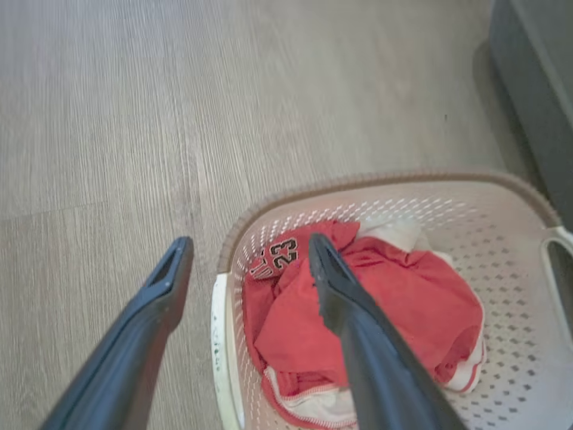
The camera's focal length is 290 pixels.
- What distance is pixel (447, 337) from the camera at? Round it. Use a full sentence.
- Along the camera's viewing axis, pixel (447, 337) is 13 in out.
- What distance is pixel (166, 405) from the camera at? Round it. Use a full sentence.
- Along the camera's viewing axis, pixel (166, 405) is 13 in out.
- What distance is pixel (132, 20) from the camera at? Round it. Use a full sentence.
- Along the camera's viewing axis, pixel (132, 20) is 17 in out.
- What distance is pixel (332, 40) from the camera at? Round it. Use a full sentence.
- Along the camera's viewing axis, pixel (332, 40) is 19 in out.
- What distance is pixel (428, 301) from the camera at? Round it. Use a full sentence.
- Along the camera's viewing axis, pixel (428, 301) is 13 in out.
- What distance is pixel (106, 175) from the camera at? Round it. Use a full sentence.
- Along the camera's viewing axis, pixel (106, 175) is 15 in out.
